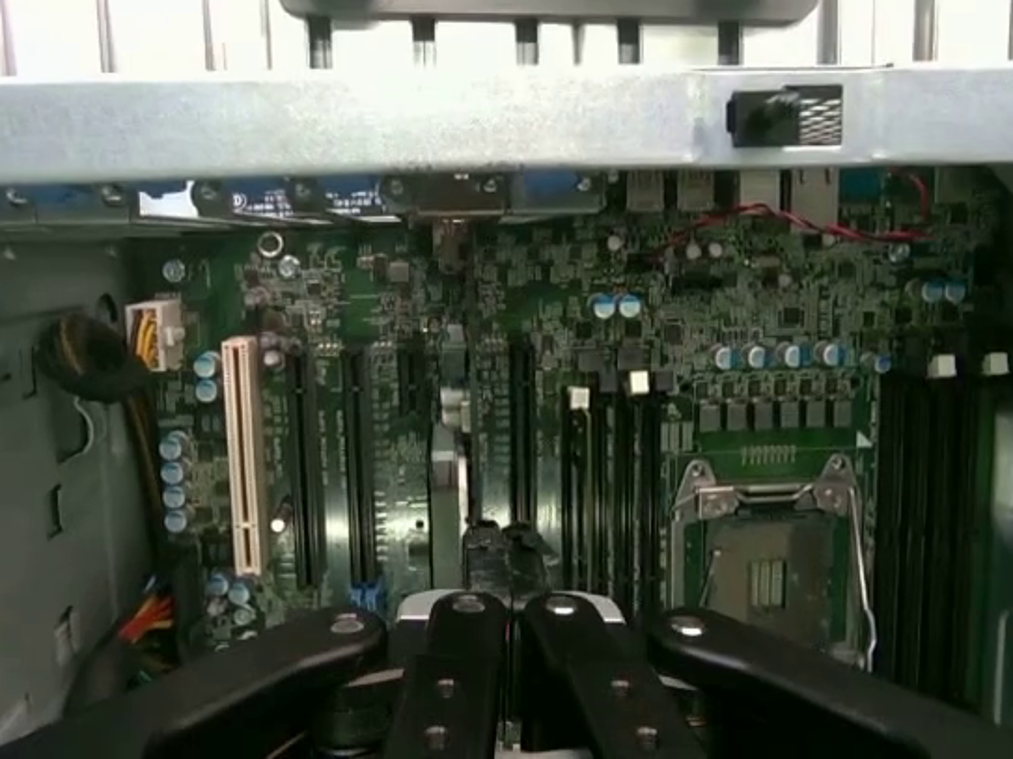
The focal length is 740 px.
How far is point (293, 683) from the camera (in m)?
0.089
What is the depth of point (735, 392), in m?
0.279
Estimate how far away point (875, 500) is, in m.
0.287
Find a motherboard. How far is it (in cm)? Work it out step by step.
Position in the image: (614, 400)
Endpoints: (156, 397), (878, 417)
Size in pixels = √((878 - 156)² + (417 - 397)²) = 722 px
Physical size ≈ 27.5 cm
Distance from the camera = focal length · physical size / size in pixels = 740 · 27.5 / 722 = 28.2 cm
